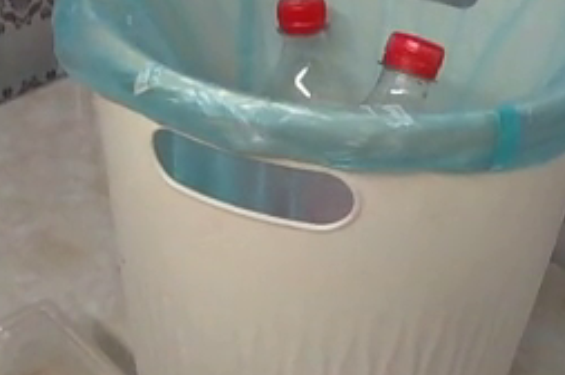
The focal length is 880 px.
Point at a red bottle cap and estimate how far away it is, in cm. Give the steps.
Position in the image: (412, 56)
Edges: (387, 47), (441, 64)
Apparent span = √((441 − 387)² + (64 − 47)²) = 57 px
Actual span ≈ 2.8 cm
Distance from the camera = focal length × actual span / apparent span = 880 × 2.8 / 57 = 43.2 cm
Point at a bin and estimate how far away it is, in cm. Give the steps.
Position in the image: (322, 349)
Edges: (96, 118), (535, 295)
Apparent span = √((535 − 96)² + (295 − 118)²) = 473 px
Actual span ≈ 22.6 cm
Distance from the camera = focal length × actual span / apparent span = 880 × 22.6 / 473 = 42.0 cm
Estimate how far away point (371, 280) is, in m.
0.367
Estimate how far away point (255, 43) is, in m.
0.531
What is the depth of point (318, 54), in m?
0.555
